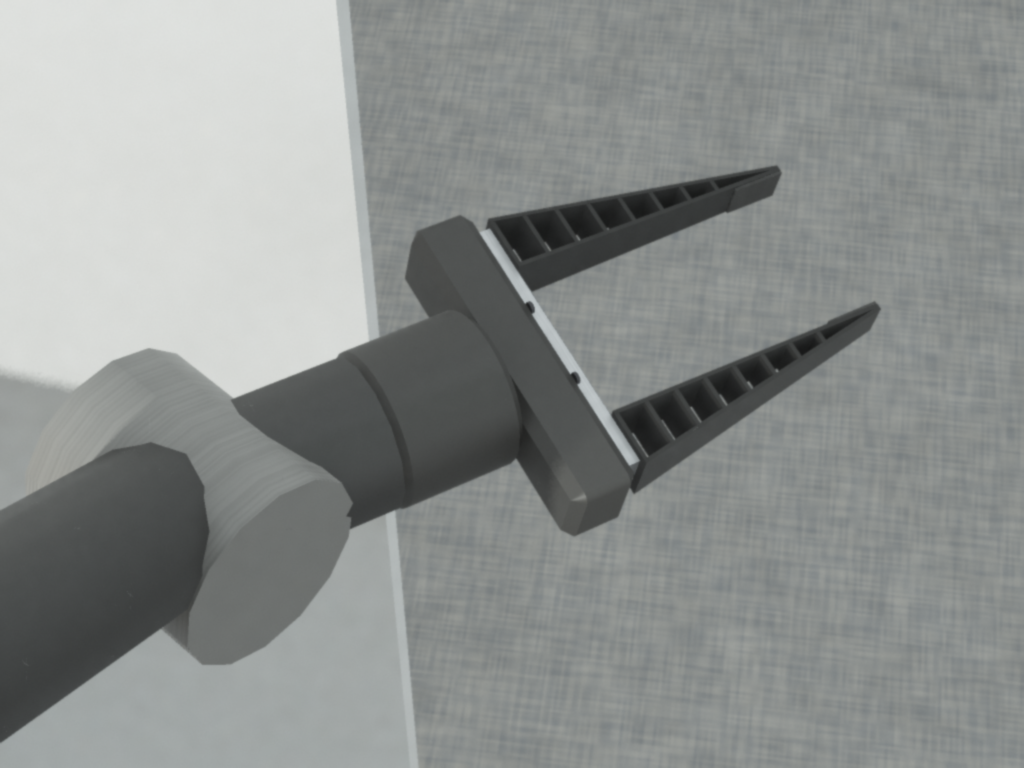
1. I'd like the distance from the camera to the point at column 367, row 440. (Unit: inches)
30.6
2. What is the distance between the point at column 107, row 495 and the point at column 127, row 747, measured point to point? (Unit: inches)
27.1
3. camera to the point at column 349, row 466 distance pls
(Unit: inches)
30.5
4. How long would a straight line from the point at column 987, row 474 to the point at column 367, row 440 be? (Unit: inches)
49.5
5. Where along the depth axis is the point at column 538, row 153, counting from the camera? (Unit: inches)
85.9
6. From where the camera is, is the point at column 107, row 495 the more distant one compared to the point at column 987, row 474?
no
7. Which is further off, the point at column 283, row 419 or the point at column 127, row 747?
point at column 127, row 747
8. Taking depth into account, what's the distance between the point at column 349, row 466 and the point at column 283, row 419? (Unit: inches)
1.1
